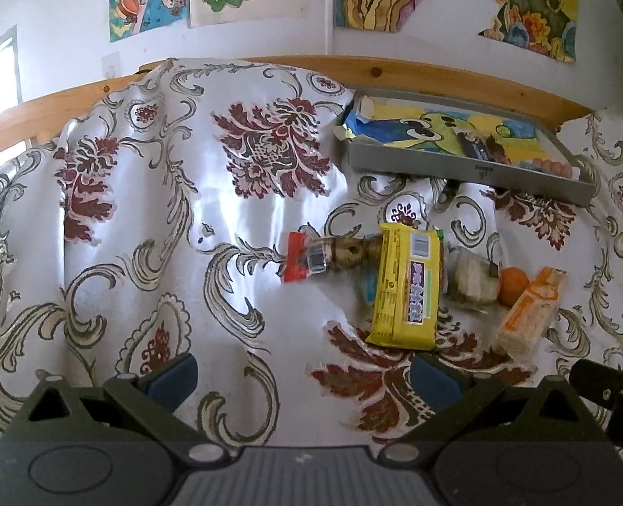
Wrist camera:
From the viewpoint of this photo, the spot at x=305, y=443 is 159 millimeters away.
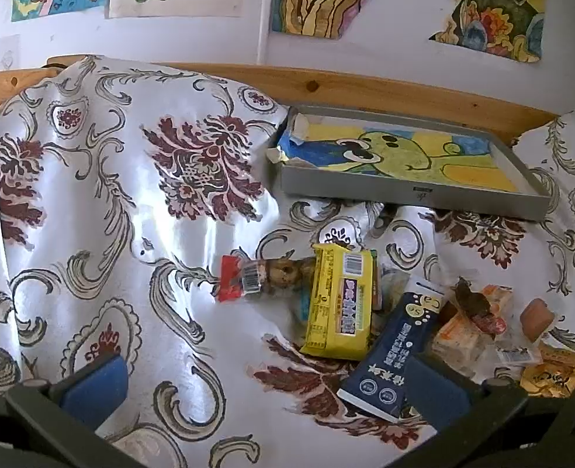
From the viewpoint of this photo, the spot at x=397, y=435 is 215 millimeters away.
